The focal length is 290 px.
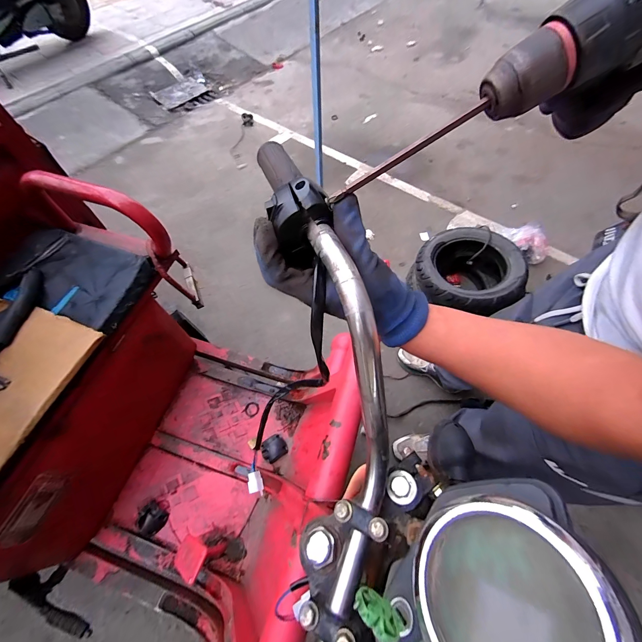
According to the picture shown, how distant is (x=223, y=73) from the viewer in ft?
6.803

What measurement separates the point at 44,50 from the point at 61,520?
263.7 cm

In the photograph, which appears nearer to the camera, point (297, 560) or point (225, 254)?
point (297, 560)

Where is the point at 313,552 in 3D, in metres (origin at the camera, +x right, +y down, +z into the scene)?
(-0.006, 0.211, 0.267)

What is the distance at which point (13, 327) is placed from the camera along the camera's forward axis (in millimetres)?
545

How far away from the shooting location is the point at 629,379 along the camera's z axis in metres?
0.211

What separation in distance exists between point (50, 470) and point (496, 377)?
28.47 inches

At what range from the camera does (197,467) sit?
29.33 inches

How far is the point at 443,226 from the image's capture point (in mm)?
1413

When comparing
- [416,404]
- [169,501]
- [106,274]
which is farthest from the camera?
[416,404]

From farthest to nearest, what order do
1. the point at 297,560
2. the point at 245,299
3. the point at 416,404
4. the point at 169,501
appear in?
the point at 245,299 → the point at 416,404 → the point at 169,501 → the point at 297,560

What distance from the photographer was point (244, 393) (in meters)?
0.856

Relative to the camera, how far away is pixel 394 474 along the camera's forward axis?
28.2 centimetres

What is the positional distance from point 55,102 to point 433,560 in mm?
2581

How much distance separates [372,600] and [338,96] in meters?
2.358

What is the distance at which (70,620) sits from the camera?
560 mm

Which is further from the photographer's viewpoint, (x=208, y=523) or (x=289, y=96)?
(x=289, y=96)

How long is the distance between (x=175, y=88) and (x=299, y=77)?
2.771 ft

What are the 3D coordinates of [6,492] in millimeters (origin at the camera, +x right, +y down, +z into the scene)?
(-495, 269, 461)

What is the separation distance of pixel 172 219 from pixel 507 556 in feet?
5.646

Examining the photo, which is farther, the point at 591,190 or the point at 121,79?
the point at 121,79

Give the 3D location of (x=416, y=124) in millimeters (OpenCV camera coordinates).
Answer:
(571, -1182, 1759)

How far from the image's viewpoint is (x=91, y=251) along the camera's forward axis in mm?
658
